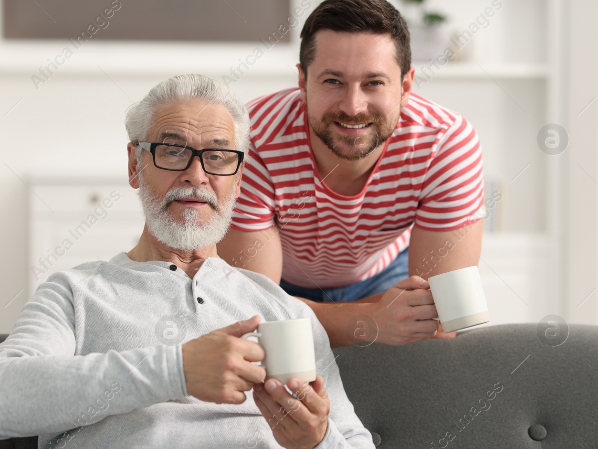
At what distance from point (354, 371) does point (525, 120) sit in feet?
9.72

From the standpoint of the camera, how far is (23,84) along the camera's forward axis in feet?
11.4

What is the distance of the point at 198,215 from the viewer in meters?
1.39

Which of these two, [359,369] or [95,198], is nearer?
[359,369]

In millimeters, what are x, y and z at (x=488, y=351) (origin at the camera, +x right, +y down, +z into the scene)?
(423, 285, 1502)

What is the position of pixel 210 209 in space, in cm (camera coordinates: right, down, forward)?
(-19, -3, 141)

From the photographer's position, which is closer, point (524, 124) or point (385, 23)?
point (385, 23)

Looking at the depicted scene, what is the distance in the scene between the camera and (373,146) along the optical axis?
5.29 feet

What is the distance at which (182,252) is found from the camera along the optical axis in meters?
1.45

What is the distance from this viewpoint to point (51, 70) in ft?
11.3

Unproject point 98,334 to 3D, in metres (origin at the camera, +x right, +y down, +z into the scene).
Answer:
(-0.38, 0.21, 1.24)

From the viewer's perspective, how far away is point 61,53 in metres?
3.48

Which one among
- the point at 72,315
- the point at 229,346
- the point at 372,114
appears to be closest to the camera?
the point at 229,346

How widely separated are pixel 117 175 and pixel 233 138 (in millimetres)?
2001

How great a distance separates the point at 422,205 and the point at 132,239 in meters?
1.94

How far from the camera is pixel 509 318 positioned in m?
3.63

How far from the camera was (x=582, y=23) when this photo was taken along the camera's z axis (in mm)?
3689

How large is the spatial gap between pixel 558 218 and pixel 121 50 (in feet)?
8.55

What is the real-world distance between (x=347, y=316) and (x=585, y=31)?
2875 millimetres

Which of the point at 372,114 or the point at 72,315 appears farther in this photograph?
the point at 372,114

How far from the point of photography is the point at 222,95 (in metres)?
1.45

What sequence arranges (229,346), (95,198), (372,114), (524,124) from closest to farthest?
(229,346), (372,114), (95,198), (524,124)

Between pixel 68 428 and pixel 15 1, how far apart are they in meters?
3.10
